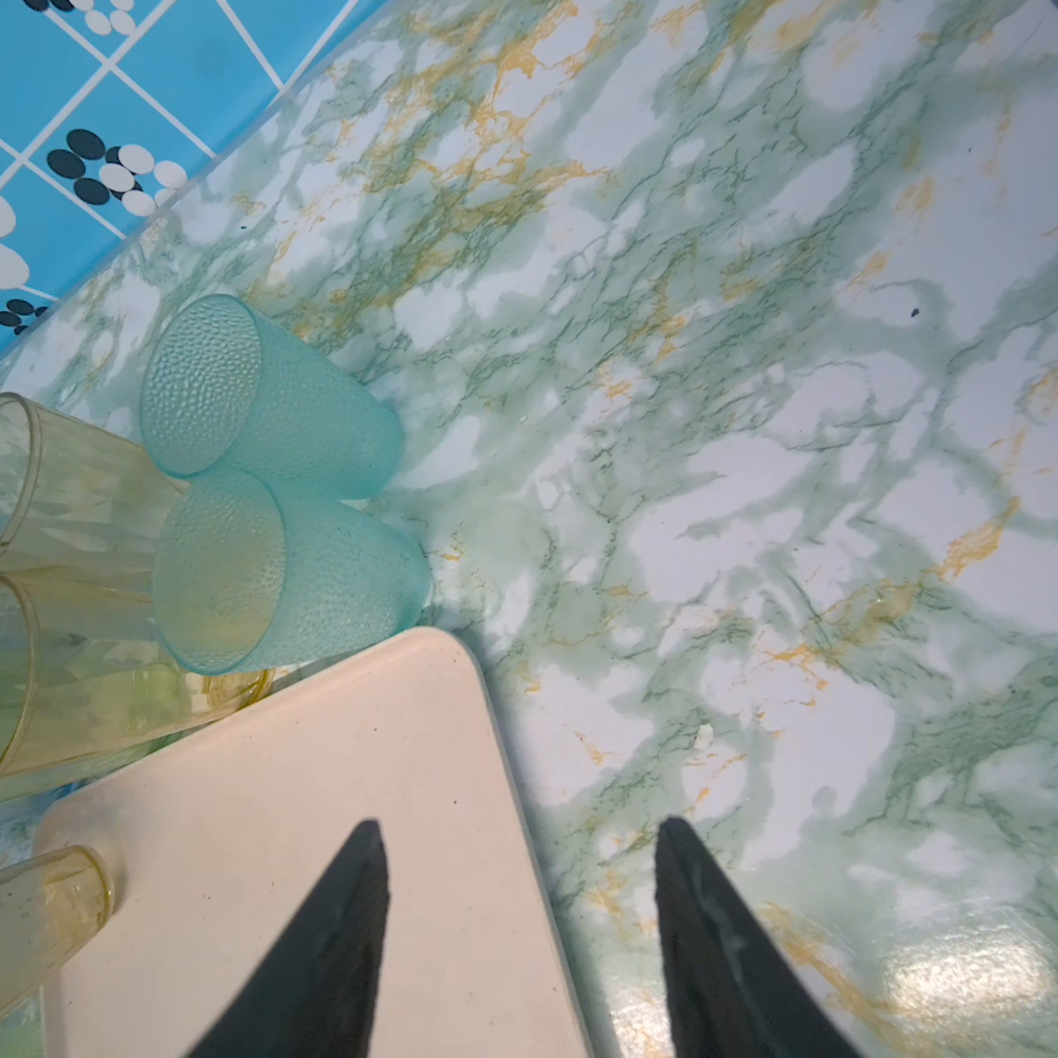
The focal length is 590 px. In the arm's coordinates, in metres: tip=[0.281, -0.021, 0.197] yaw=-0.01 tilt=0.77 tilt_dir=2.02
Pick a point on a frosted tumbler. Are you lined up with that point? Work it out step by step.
Frosted tumbler: pixel (285, 580)
Going straight down, the gripper lands at: (681, 717)
Offset right in the picture ≈ -0.128 m
Offset up in the picture ≈ 0.052 m
Picture right, in the arm's axes = (cos(yaw), sin(yaw)) = (cos(-0.01), sin(-0.01)) = (1.000, -0.010)
Picture up, in the arm's axes = (-sin(yaw), cos(yaw)) = (0.010, 1.000)
Move = offset right × picture right + offset up × picture up = -0.128 × (1.000, -0.010) + 0.052 × (0.010, 1.000) = (-0.127, 0.053) m
New position = tip + move = (0.281, -0.021) + (-0.127, 0.053) = (0.154, 0.032) m
Length of the move = √((-0.127)² + 0.053²) = 0.138 m
Lined up (within 0.02 m)? 0.138 ≥ 0.02, so no
